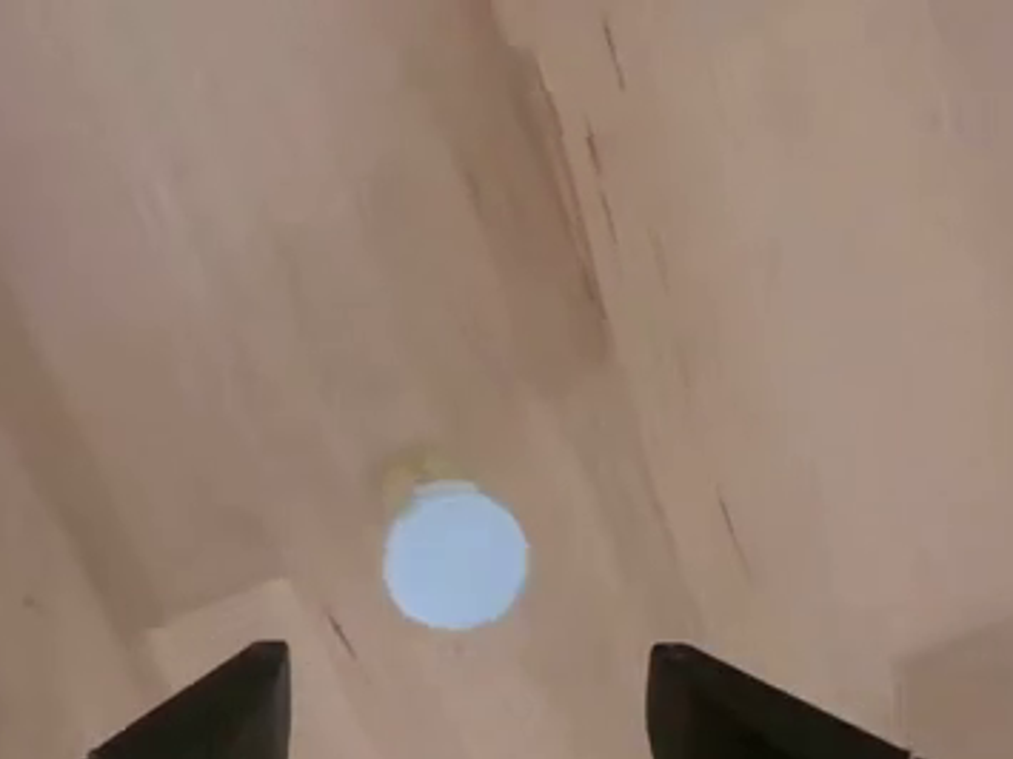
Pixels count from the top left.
The white cap width (cm)?
=> 2.5
